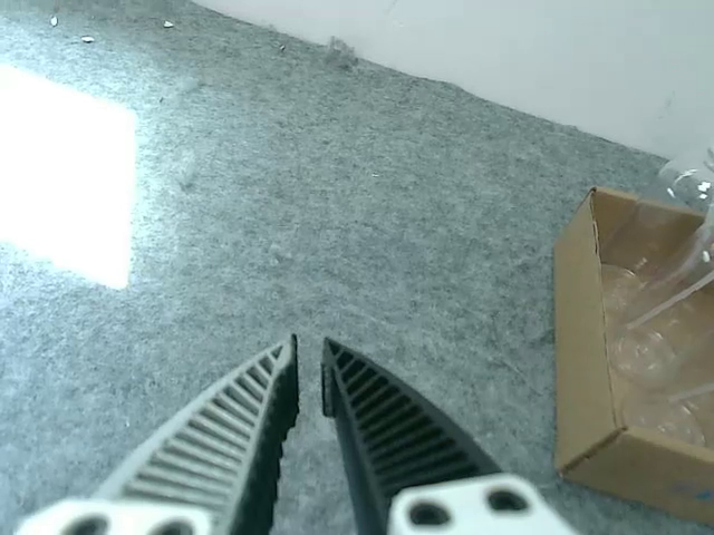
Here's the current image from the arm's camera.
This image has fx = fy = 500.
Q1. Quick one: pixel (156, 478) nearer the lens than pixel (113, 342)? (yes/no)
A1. yes

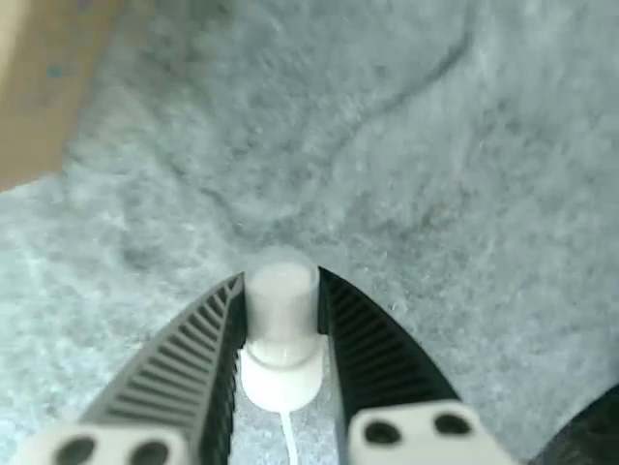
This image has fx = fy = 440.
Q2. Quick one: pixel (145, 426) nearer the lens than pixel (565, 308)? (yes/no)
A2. yes

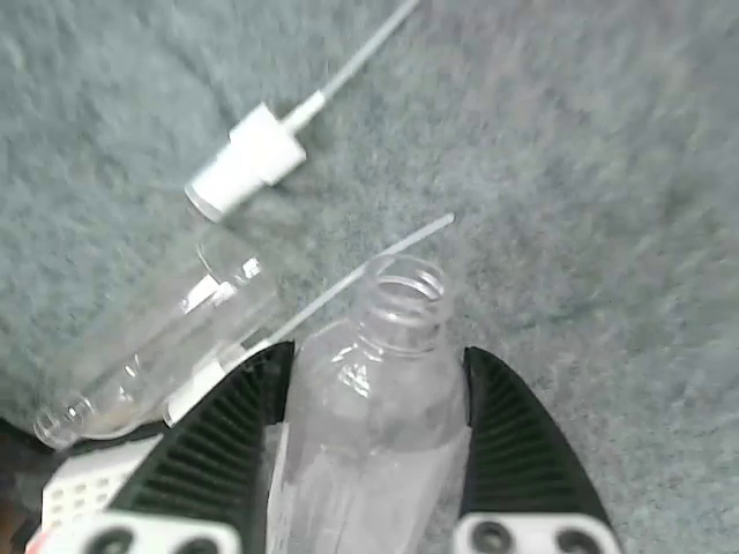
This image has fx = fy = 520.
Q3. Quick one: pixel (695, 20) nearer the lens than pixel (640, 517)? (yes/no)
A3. yes

